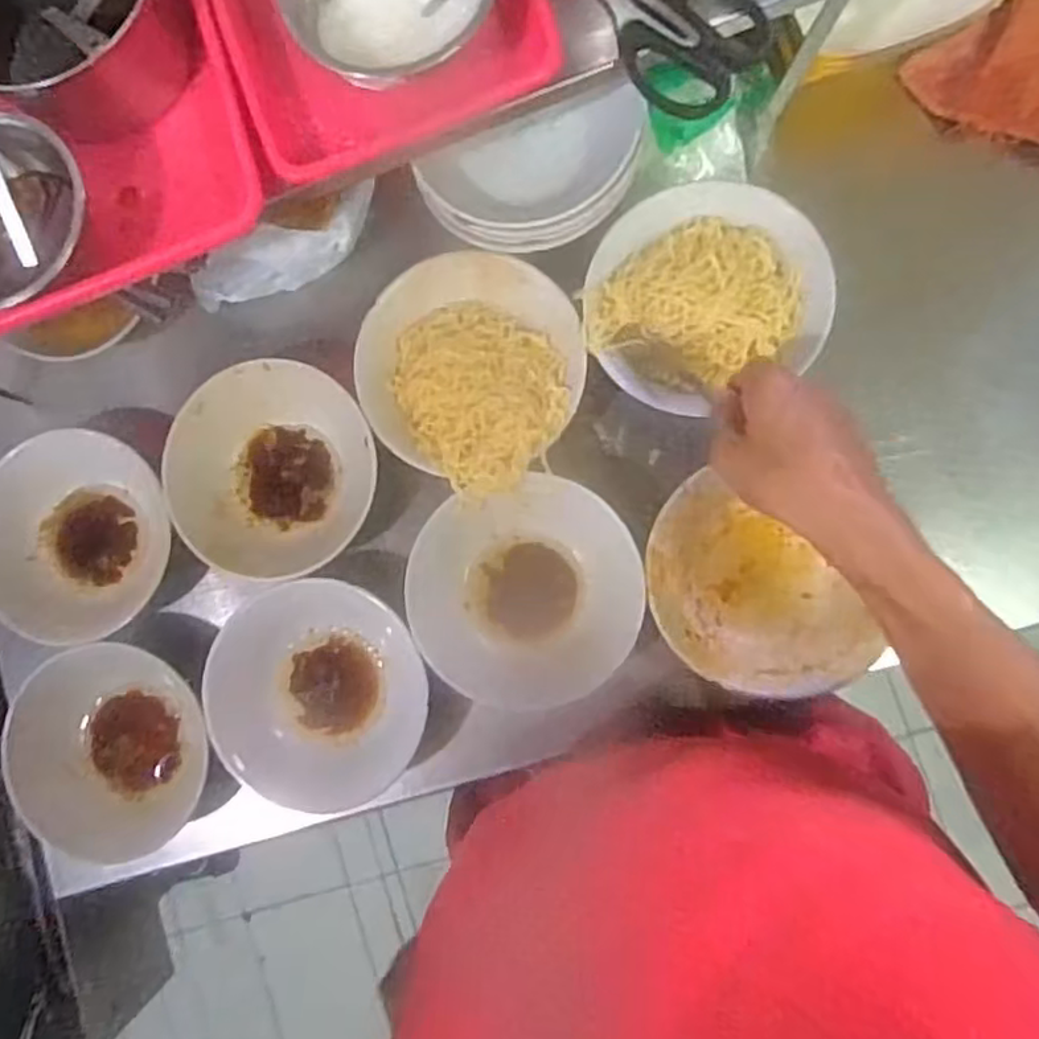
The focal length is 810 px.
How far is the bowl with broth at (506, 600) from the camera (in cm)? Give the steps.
Edges: (404, 591), (645, 591)
True size: about 17.0 cm
Size in pixels = 645 - 404 = 241 px
Distance from the camera = focal length * true size / size in pixels = 810 * 17.0 / 241 = 57.1 cm
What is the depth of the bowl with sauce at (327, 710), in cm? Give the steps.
Edges: (314, 578), (314, 814)
True size: about 16.9 cm
Size in pixels = 814 - 578 = 236 px
Distance from the camera = focal length * true size / size in pixels = 810 * 16.9 / 236 = 58.0 cm
